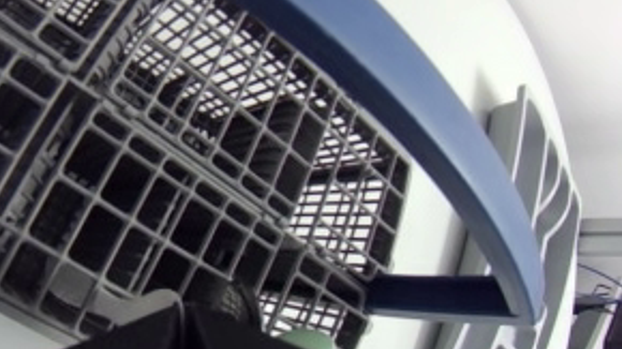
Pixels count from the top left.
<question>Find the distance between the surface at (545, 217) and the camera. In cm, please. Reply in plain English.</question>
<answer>The depth of the surface at (545, 217) is 67.4 centimetres.</answer>
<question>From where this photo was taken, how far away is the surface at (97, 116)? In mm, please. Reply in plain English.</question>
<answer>The distance from the camera to the surface at (97, 116) is 132 millimetres.</answer>
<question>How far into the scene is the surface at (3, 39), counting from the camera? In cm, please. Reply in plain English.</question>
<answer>Measured from the camera, the surface at (3, 39) is 10.9 centimetres away.</answer>
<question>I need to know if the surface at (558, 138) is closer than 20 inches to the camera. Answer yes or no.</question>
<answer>no</answer>
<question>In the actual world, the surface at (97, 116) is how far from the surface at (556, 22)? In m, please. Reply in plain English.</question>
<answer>Taking depth into account, the surface at (97, 116) and the surface at (556, 22) are 0.832 metres apart.</answer>
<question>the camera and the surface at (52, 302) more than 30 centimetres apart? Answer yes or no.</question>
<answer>no</answer>
